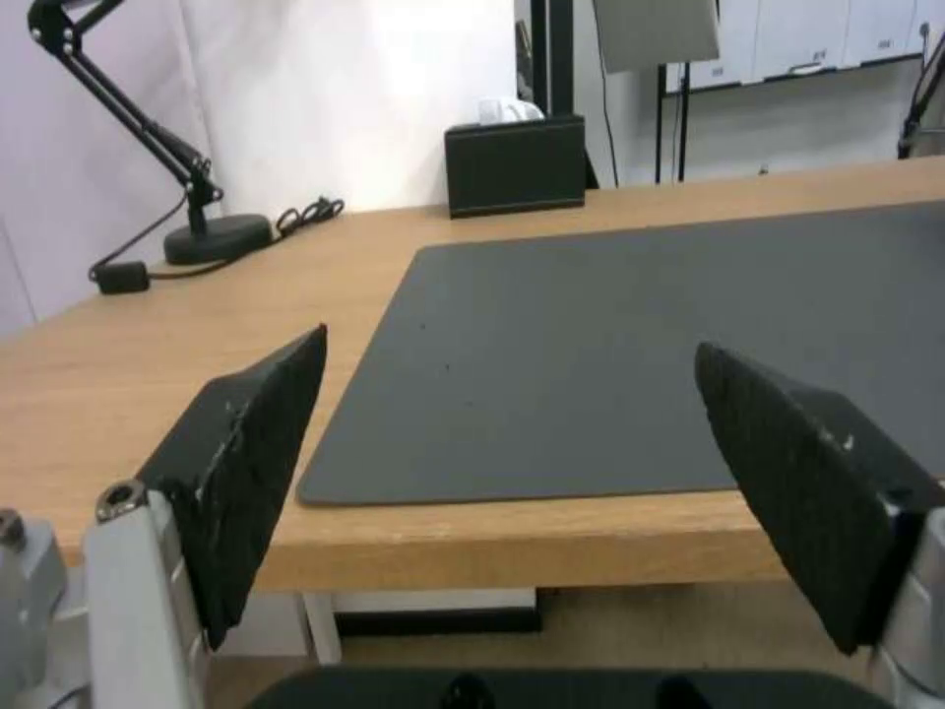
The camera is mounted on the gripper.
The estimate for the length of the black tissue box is 20 cm.
